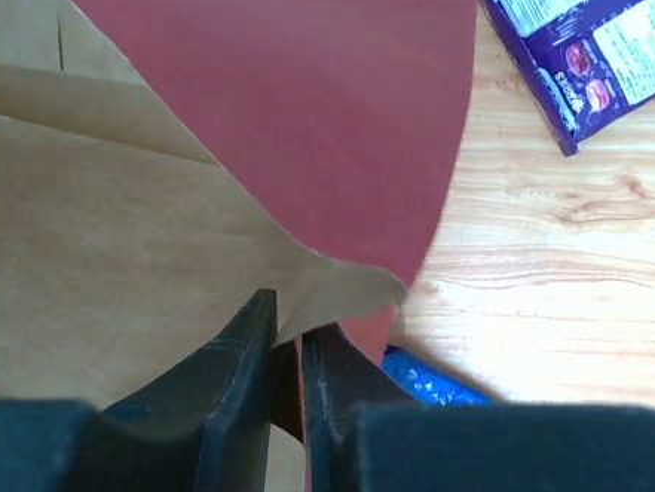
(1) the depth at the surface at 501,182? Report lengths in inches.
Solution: 14.7 inches
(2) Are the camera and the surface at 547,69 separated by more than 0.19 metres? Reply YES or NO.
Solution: YES
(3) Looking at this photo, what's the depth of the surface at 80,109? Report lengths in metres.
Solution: 0.351 metres
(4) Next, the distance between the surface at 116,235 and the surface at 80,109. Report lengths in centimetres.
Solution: 8.8 centimetres
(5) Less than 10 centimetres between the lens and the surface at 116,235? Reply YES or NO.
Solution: NO
